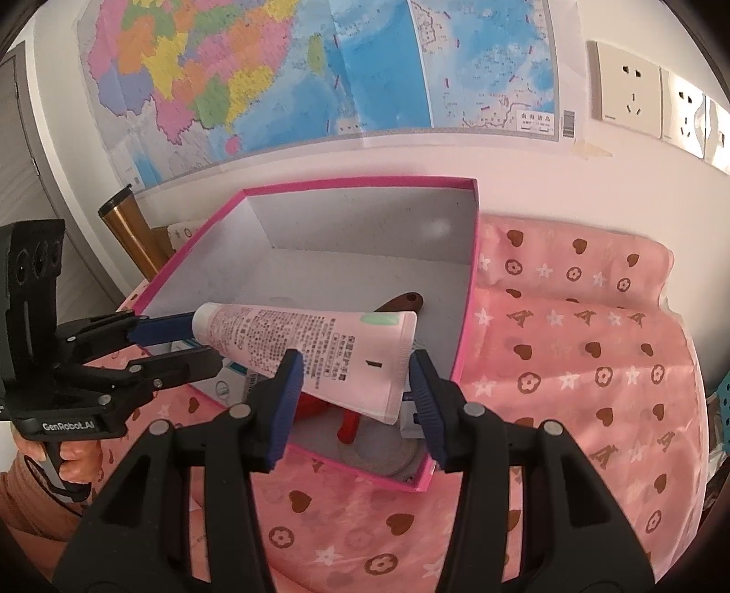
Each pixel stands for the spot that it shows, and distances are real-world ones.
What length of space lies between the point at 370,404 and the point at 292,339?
0.165 ft

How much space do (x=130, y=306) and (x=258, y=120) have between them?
412 millimetres

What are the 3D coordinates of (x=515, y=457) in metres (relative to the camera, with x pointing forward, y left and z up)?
(0.061, -0.047, -0.050)

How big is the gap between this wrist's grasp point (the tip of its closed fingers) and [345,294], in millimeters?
184

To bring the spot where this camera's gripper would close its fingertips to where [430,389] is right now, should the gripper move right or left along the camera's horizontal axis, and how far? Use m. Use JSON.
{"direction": "right", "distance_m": 0.025}

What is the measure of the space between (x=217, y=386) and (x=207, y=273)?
137 mm

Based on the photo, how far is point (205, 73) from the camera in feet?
0.857

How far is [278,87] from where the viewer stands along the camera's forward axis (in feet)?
0.849

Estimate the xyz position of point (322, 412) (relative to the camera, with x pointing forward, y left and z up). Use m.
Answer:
(0.217, 0.026, -0.105)

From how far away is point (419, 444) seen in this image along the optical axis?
0.184 metres

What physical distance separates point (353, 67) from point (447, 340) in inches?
11.08

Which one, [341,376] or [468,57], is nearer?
[341,376]

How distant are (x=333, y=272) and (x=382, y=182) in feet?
0.414

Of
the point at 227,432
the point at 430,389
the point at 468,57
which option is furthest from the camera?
the point at 468,57

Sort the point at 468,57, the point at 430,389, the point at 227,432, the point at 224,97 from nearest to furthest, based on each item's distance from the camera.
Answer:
1. the point at 227,432
2. the point at 430,389
3. the point at 468,57
4. the point at 224,97

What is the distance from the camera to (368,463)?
0.179 meters

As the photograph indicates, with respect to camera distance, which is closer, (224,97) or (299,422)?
(299,422)

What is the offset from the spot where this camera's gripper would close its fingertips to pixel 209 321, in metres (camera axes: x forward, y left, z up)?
(0.040, 0.098, 0.013)

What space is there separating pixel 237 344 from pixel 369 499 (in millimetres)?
145

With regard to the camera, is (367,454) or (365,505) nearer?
(365,505)

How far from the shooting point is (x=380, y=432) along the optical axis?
0.644ft

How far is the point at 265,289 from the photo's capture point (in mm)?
350

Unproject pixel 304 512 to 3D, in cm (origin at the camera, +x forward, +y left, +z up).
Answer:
(16.0, 3.8, -17.1)

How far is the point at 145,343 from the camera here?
0.509ft

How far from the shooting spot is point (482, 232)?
27.2cm

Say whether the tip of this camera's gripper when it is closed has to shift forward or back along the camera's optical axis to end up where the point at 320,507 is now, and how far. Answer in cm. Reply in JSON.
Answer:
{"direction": "forward", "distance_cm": 3.2}

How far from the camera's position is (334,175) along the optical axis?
32.6cm
